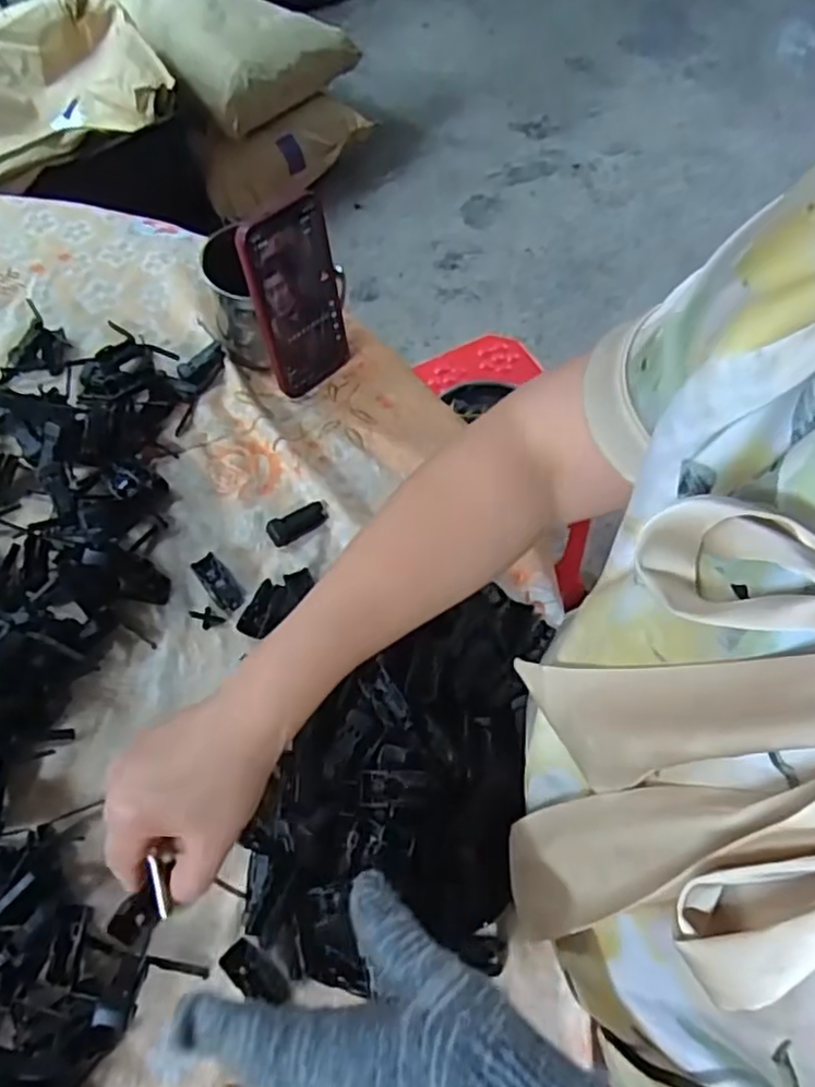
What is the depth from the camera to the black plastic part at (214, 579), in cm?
54.8
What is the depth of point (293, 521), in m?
0.572
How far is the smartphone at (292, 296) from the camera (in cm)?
58.6
